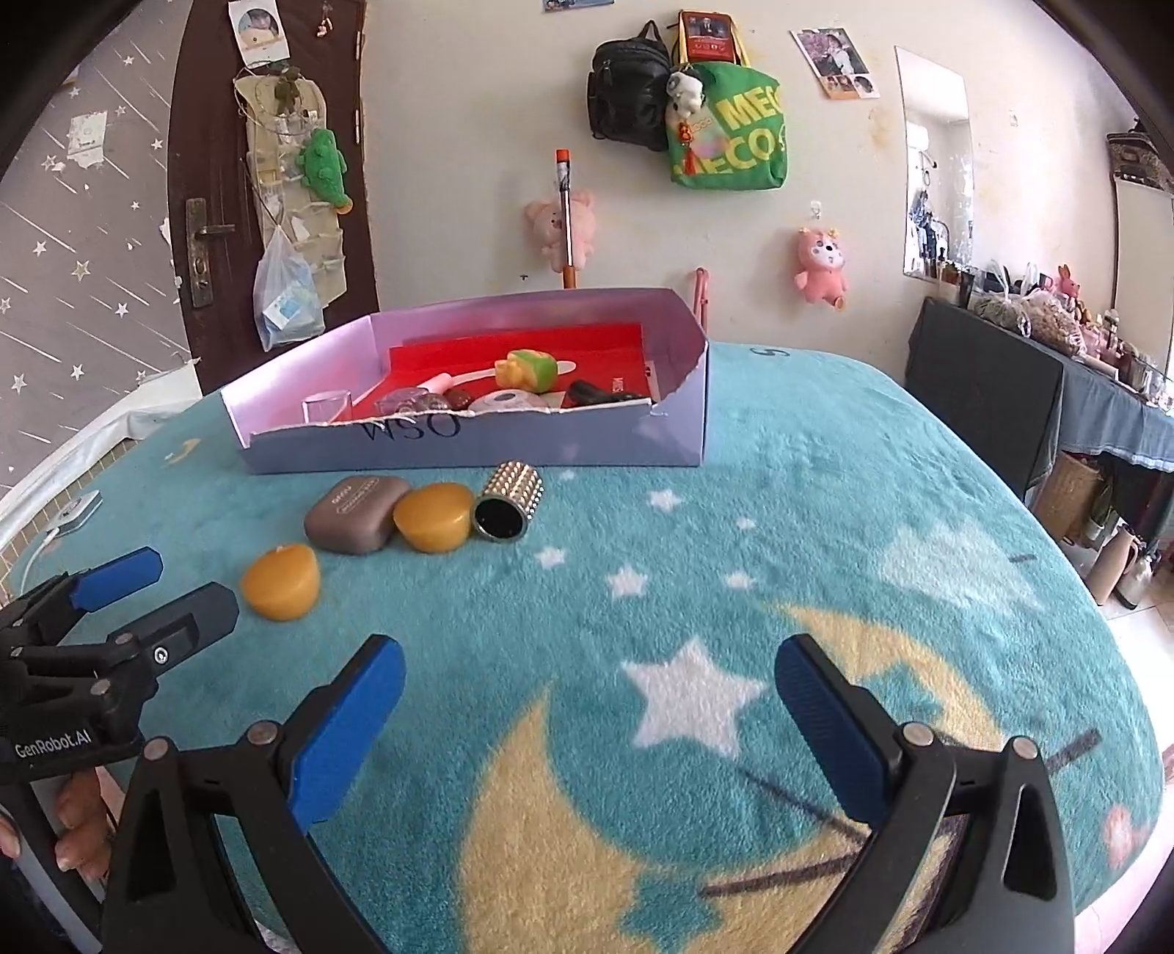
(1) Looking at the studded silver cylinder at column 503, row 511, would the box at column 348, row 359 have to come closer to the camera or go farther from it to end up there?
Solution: Closer.
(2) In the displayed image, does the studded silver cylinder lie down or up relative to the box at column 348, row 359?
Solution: Down.
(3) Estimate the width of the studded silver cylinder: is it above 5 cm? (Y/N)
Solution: N.
